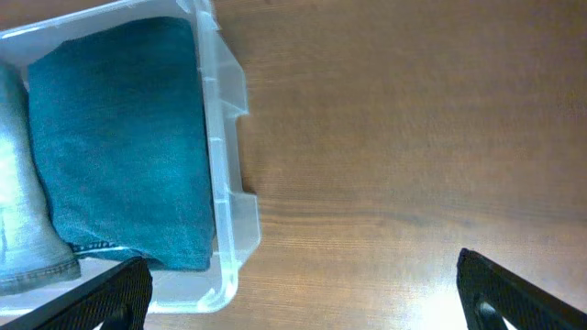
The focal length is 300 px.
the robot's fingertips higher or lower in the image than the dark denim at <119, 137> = lower
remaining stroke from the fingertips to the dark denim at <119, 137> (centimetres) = 18.5
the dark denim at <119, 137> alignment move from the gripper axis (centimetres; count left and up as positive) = +15.9, -2.0
